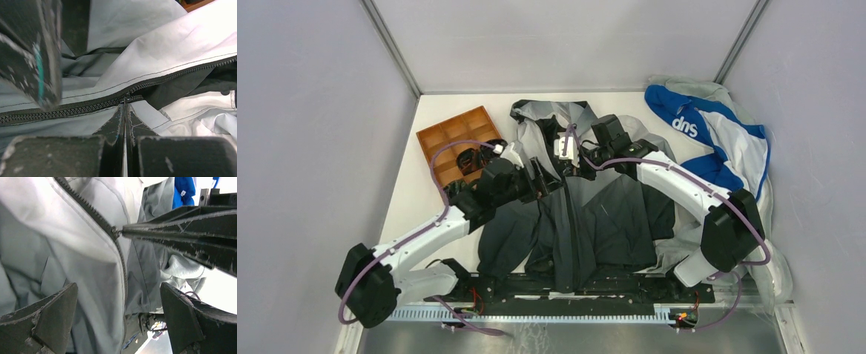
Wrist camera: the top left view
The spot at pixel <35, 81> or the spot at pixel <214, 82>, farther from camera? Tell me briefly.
Looks like the spot at pixel <214, 82>.
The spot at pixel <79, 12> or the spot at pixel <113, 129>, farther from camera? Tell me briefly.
Looks like the spot at pixel <79, 12>.
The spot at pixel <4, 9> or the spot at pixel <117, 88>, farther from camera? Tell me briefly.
Looks like the spot at pixel <117, 88>.
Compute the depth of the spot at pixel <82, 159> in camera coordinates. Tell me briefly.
It's 0.032 meters away.
